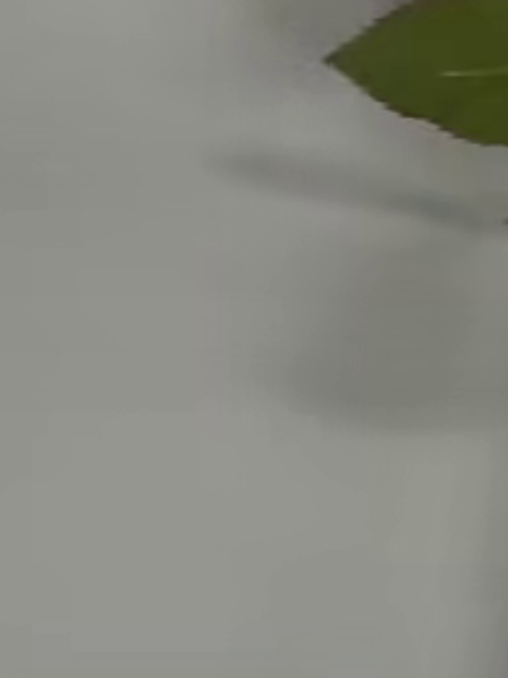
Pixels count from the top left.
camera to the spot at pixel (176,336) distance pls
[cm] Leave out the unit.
25.8
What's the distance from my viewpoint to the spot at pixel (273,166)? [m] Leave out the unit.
0.261
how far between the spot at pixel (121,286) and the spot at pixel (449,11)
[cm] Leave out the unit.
10.2
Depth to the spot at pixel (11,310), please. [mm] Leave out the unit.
261
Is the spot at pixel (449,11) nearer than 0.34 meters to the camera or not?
yes
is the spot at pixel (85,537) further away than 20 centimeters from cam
yes
